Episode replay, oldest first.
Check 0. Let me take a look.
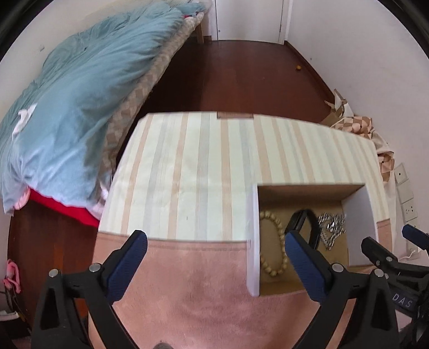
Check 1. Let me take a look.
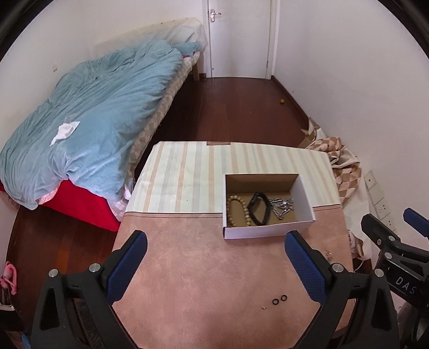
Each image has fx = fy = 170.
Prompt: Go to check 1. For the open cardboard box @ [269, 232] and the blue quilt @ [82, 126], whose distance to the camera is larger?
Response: The blue quilt is further away.

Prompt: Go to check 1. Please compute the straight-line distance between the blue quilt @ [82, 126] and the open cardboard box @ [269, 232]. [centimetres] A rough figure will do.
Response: It comes to 56 cm.

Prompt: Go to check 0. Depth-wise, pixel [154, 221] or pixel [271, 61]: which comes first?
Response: Pixel [154, 221], by the look of it.

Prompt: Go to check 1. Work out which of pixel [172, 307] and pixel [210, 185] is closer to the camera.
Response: It looks like pixel [172, 307] is nearer.

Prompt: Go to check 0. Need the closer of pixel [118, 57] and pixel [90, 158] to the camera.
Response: Looks like pixel [90, 158].

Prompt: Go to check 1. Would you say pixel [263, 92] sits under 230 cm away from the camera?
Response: yes

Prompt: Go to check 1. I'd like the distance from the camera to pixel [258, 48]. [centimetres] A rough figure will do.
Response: Maybe 177 cm.

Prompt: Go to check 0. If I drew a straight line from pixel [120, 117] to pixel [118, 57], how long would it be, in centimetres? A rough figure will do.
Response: Roughly 18 cm.

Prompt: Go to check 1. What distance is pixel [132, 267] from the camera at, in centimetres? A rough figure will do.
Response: Estimated at 8 cm.

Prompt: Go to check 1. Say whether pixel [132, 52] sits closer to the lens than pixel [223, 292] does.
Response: no

